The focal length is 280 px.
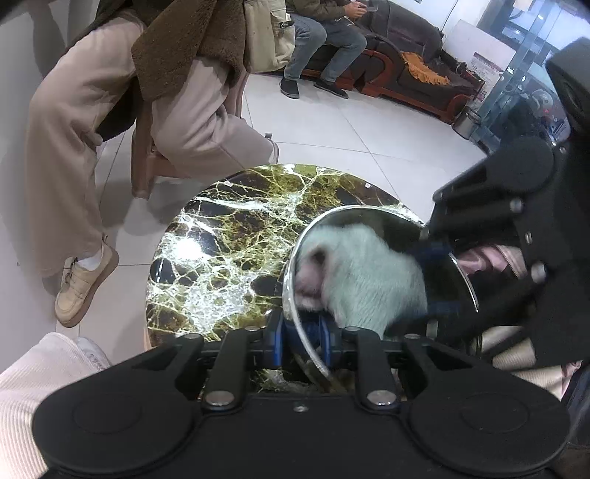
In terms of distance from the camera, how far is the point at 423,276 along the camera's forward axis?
16.6cm

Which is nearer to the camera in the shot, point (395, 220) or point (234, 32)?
point (395, 220)

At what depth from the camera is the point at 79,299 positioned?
21.33 inches

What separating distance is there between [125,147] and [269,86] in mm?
915

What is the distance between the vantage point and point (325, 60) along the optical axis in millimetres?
1425

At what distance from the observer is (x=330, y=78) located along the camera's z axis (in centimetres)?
148.7

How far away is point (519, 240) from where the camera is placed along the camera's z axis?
0.103 meters

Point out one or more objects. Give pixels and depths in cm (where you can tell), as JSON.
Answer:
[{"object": "shiny steel bowl", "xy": [390, 223], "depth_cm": 16.9}, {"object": "round marble table", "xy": [221, 240], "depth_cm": 20.2}, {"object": "metal bin", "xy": [466, 123], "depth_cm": 188.3}, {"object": "dark sofa", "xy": [423, 77], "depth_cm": 160.1}, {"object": "pale green fluffy cloth", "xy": [368, 283]}]

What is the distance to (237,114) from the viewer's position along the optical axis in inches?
27.84

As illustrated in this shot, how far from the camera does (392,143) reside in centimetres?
138.2

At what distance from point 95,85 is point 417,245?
1.903ft

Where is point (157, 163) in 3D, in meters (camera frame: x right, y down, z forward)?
(-0.434, -0.253, 0.717)

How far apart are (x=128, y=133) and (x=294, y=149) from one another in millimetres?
778

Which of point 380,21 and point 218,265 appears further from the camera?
point 380,21

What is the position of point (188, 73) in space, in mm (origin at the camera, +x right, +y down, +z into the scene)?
(-202, -309, 388)

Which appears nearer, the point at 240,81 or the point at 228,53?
the point at 228,53

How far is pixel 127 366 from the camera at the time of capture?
6.1 cm

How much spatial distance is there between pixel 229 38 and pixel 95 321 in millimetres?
744
